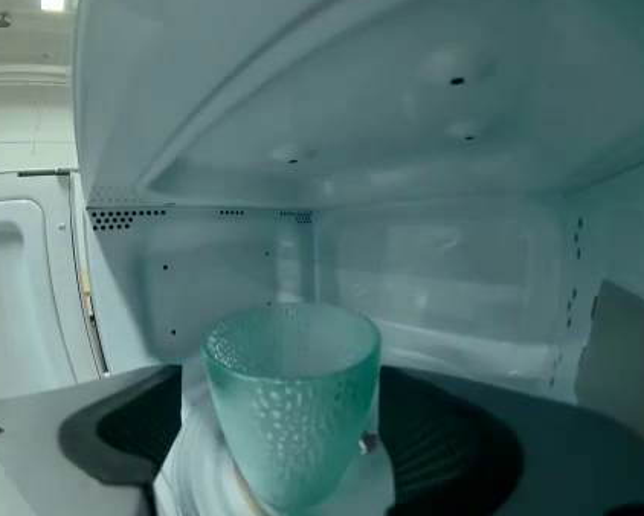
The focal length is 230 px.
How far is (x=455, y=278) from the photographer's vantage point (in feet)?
0.789

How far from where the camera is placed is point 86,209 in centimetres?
10.9

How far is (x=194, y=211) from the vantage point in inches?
7.38

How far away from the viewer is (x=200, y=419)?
147mm

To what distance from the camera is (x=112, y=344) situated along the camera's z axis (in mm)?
130

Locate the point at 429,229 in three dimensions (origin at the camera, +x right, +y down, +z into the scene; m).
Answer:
(0.119, -0.030, 0.250)

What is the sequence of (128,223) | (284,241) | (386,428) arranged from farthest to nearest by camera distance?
1. (284,241)
2. (128,223)
3. (386,428)

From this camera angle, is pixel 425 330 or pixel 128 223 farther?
pixel 425 330

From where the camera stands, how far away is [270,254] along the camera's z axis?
28.3cm

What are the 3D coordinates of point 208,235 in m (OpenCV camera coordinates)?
(-0.111, -0.022, 0.207)

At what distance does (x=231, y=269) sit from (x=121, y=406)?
8.05 inches

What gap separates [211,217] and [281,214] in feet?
0.316

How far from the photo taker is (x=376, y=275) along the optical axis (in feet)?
0.959

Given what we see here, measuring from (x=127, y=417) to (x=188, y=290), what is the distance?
0.559 ft

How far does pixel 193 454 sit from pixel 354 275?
259mm

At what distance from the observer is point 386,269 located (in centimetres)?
28.4

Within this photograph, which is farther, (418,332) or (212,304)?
(418,332)
